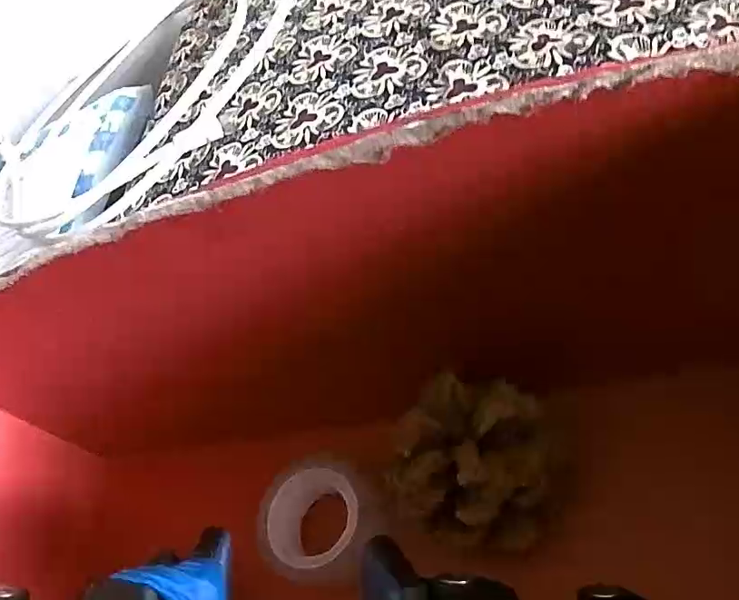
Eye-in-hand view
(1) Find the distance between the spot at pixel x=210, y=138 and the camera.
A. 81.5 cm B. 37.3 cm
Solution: B.
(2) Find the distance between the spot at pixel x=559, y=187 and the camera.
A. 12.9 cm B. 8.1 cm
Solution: A.
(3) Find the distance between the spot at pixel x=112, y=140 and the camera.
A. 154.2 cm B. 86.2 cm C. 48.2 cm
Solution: C.
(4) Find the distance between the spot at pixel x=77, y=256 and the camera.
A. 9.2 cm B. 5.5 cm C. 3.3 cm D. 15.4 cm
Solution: D.
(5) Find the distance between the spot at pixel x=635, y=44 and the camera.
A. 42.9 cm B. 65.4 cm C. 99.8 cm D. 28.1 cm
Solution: D.
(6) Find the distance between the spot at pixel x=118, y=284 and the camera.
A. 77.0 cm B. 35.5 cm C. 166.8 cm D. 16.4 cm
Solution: D.
